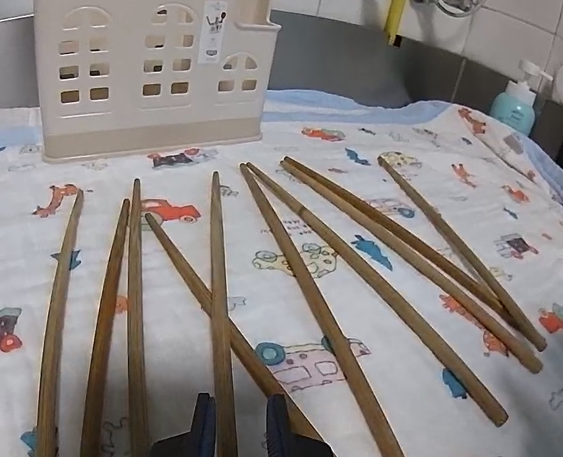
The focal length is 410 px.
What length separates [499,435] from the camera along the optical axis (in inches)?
5.97

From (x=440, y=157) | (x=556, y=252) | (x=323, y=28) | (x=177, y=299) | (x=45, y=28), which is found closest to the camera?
(x=177, y=299)

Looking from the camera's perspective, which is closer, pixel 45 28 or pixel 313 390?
pixel 313 390

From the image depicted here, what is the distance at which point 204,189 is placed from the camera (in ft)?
0.901

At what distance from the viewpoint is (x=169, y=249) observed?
0.696 ft

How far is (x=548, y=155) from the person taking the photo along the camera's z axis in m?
0.488

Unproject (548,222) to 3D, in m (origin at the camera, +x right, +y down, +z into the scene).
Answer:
(0.293, -0.021, 0.379)

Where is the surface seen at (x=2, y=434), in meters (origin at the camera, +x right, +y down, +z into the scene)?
(-0.102, 0.072, 0.109)

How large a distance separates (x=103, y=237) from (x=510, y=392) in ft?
0.779

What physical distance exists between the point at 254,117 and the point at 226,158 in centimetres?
6.1

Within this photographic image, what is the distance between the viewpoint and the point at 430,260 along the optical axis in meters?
0.258

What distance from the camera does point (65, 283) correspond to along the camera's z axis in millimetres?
177

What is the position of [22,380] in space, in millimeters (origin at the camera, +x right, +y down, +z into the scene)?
(-104, 57, 130)

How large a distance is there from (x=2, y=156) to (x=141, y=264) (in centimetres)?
19.4

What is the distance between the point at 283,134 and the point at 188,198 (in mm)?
160

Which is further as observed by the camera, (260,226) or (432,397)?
(260,226)

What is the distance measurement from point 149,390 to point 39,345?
5.4 cm

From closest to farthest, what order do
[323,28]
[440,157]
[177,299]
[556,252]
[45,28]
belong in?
[177,299] < [45,28] < [556,252] < [440,157] < [323,28]

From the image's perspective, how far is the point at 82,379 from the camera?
5.47 inches

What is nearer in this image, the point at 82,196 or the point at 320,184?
the point at 82,196

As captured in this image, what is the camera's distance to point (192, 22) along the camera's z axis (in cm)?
26.9

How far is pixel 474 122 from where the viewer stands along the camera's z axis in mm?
538

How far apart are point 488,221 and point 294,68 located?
0.294m
